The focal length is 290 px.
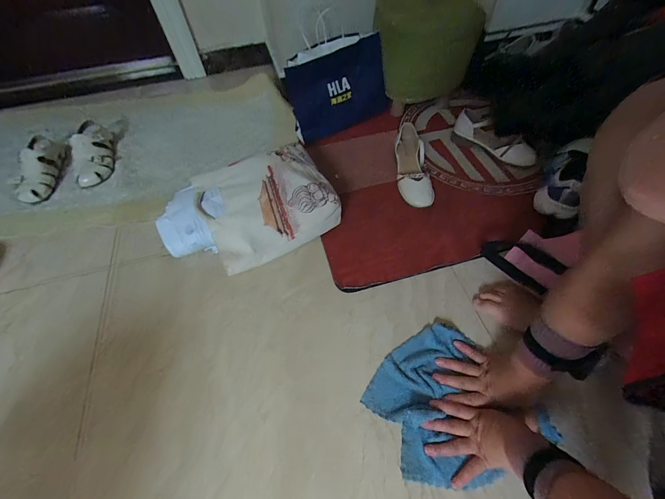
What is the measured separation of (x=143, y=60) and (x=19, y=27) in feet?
1.435

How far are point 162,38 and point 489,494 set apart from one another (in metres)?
1.551

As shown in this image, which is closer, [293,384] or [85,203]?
[293,384]

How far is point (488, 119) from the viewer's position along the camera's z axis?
816 millimetres

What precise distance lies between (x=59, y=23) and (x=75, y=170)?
2.411 ft

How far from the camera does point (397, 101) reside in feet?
2.845

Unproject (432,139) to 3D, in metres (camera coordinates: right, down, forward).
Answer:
(0.305, -0.333, 0.884)

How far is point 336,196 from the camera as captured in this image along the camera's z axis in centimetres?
67.4

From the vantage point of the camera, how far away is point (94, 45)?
1135 millimetres

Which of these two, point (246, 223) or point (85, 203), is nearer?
point (246, 223)

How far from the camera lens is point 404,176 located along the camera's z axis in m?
0.750

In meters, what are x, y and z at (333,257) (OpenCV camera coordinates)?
(0.003, 0.019, 0.709)

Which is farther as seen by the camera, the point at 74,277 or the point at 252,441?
the point at 74,277

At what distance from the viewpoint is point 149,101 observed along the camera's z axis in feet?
3.494

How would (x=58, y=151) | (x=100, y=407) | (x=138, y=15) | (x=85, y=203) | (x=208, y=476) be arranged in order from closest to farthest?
(x=208, y=476) → (x=100, y=407) → (x=85, y=203) → (x=58, y=151) → (x=138, y=15)

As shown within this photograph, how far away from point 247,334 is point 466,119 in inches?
31.71

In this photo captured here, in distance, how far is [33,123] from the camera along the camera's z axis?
96.2cm

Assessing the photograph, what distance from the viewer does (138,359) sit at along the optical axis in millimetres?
588

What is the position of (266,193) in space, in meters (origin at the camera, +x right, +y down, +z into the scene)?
(-0.149, -0.126, 0.658)

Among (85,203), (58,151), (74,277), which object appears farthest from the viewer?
(58,151)

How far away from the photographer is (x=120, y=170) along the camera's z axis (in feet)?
2.836

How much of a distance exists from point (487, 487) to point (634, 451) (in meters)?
0.236

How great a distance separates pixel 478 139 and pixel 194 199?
0.774 m
